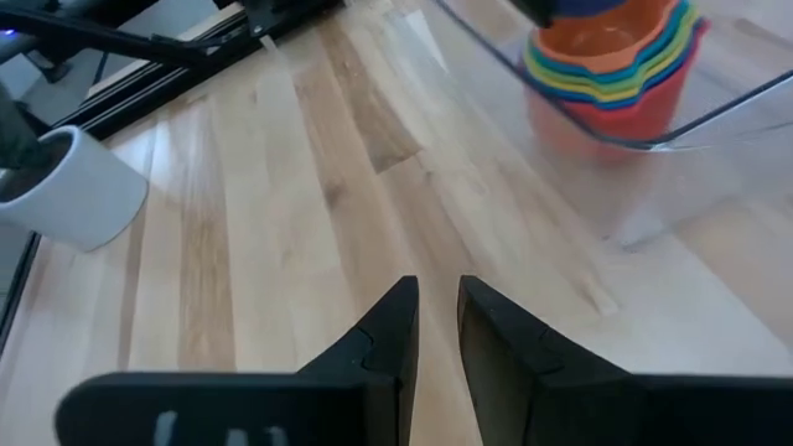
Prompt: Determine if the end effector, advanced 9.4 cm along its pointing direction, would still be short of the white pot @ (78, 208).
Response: yep

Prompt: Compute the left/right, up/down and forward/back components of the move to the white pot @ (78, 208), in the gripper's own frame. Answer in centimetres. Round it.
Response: left 29; down 5; forward 23

